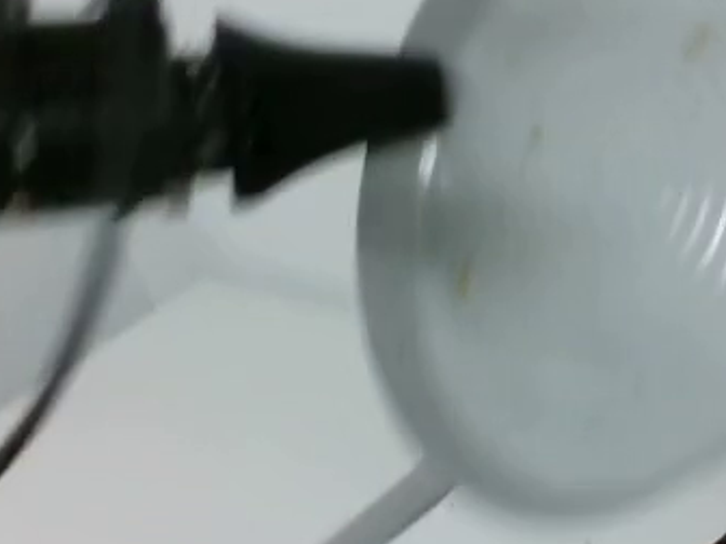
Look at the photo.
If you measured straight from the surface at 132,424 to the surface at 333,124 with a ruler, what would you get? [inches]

roughly 27.8 in

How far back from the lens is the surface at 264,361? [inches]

41.3 in from the camera.

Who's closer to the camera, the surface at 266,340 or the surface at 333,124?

the surface at 333,124

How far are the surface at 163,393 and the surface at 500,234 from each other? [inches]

My estimate is 27.5 in.

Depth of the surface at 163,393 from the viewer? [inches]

About 42.4 in.

